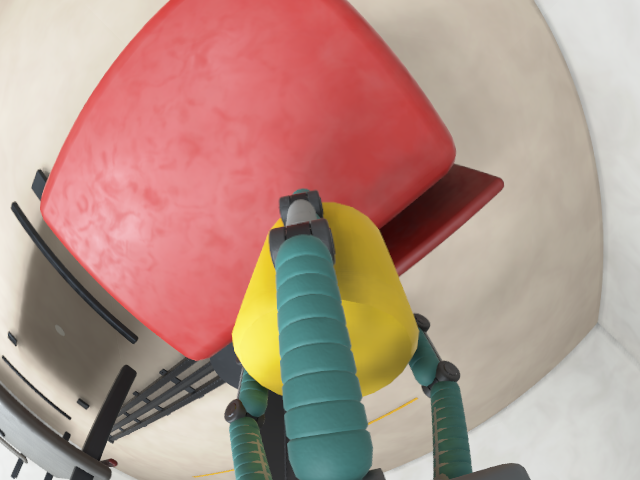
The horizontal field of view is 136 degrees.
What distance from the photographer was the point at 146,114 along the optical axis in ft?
0.79

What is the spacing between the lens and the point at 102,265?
0.31 metres

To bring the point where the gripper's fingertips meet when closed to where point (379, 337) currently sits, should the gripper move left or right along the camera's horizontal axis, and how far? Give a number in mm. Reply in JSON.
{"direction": "right", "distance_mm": 25}

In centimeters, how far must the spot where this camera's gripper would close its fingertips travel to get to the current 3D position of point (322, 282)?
11.4

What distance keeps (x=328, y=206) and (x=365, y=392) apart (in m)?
0.11

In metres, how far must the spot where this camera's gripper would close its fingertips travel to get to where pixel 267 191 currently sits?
0.15

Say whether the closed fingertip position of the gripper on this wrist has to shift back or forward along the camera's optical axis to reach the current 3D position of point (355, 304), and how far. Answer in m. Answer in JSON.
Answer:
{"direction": "back", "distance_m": 0.076}

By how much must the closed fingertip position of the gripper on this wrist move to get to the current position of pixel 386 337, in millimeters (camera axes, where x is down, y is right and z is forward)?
(13, 28, -67)

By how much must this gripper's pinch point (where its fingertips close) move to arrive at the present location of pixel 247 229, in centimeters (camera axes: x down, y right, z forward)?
(-4.1, -8.5, 13.3)

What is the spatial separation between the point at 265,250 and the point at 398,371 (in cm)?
9.6

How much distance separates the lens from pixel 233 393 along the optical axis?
1327 millimetres

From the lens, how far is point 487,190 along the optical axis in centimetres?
29.6

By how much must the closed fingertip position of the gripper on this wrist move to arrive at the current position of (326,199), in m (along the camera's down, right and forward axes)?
(-0.074, 0.007, 0.128)

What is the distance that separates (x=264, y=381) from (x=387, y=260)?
0.294 ft

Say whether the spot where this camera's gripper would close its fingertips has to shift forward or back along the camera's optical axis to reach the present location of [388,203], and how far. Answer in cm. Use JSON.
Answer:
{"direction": "forward", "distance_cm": 13.7}

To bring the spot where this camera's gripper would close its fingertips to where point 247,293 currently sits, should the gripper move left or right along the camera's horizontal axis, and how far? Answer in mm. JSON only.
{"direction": "left", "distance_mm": 34}

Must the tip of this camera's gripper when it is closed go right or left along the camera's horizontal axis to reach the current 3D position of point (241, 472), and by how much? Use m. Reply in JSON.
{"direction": "left", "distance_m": 0.033}

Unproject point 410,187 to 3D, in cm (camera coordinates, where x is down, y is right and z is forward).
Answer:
(-6.3, 10.8, 30.6)

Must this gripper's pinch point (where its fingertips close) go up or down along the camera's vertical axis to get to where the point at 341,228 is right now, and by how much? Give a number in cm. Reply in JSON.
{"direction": "up", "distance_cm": 3.5}

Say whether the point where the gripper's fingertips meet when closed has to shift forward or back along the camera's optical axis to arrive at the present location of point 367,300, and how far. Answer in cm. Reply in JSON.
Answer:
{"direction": "back", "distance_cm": 7.5}
